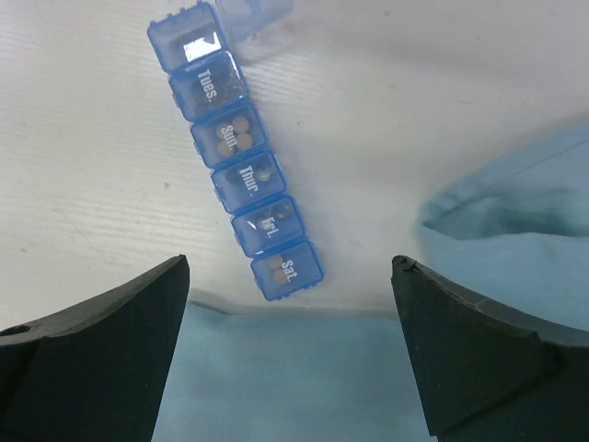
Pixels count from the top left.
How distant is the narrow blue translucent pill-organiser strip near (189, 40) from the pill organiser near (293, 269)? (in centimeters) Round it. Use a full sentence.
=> The estimated distance from the narrow blue translucent pill-organiser strip near (189, 40) to the pill organiser near (293, 269) is 14 centimeters.
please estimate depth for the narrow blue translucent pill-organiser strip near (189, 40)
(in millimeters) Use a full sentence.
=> The range from the camera to the narrow blue translucent pill-organiser strip near (189, 40) is 195 millimeters.
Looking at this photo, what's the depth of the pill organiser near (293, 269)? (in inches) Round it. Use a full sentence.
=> The depth of the pill organiser near (293, 269) is 8 inches.
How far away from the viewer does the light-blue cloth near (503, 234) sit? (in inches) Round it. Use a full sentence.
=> The camera is separated from the light-blue cloth near (503, 234) by 8 inches.
